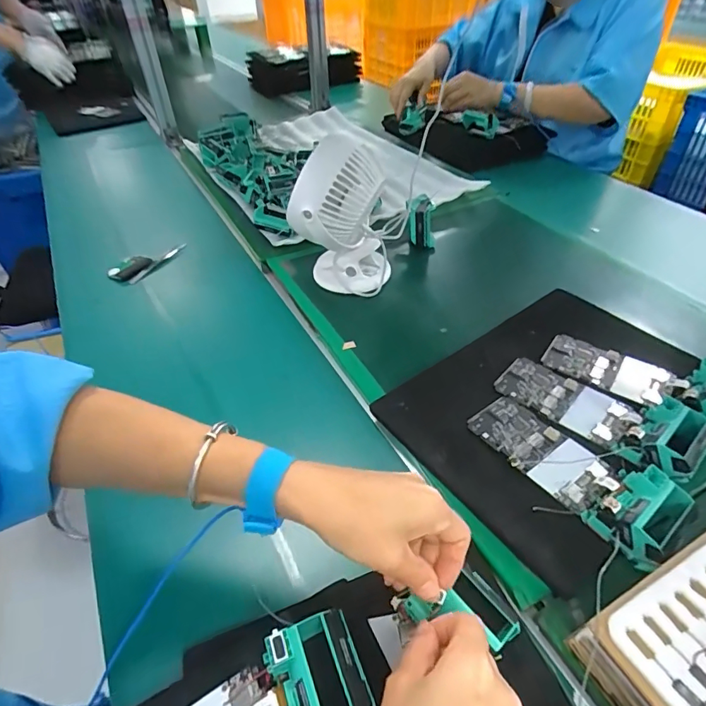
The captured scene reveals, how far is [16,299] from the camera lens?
6.500 feet

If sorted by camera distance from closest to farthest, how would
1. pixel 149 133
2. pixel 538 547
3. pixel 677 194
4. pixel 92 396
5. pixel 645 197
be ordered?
pixel 92 396, pixel 538 547, pixel 645 197, pixel 149 133, pixel 677 194

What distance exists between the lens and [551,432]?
45.9cm

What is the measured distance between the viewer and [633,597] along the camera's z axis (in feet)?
1.00

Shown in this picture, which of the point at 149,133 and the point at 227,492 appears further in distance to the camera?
the point at 149,133

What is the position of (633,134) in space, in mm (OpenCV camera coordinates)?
(830, -647, 1350)

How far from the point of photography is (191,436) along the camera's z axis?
302mm

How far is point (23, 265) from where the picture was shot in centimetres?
180.6

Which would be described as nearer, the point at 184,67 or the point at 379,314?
the point at 379,314

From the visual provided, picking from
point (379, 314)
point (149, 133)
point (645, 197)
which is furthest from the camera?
point (149, 133)

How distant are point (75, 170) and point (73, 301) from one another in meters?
0.61

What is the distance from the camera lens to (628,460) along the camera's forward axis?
42.8 cm

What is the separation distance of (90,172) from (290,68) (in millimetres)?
602

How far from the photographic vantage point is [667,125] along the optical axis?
128.3 cm

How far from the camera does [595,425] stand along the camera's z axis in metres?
0.47

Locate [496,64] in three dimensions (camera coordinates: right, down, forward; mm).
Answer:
(372, -747, 1183)

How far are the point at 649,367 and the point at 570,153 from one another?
30.59 inches

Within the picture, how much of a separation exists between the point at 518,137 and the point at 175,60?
1116 mm

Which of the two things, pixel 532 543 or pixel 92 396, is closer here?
pixel 92 396

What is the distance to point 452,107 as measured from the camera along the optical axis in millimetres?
982

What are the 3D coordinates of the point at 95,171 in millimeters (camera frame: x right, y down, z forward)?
(-685, -482, 1213)

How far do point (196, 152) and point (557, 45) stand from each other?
84.7cm

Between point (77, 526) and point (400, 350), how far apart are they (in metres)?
1.09
